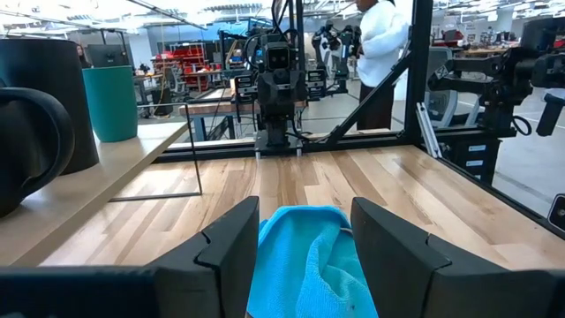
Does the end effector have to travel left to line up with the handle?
yep
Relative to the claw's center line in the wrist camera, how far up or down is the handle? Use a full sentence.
According to the wrist camera, the handle sits relative to the claw's center line at 3 cm up.
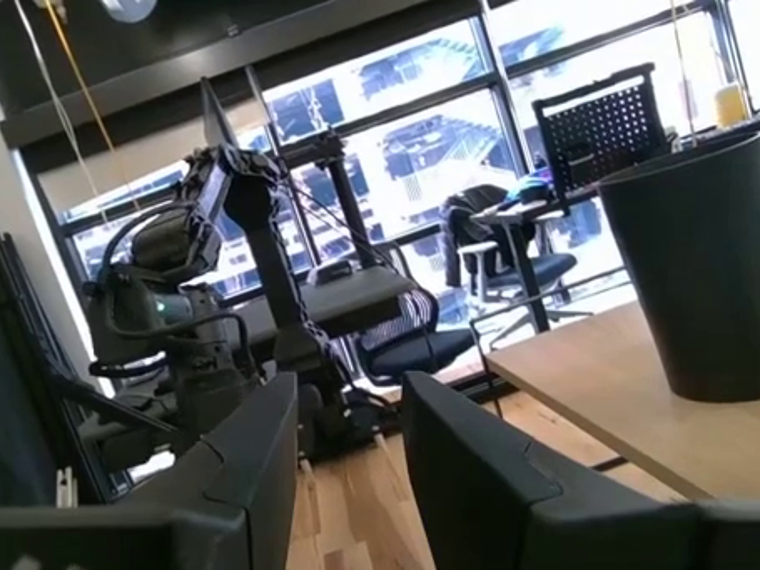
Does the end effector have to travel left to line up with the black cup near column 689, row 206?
nope
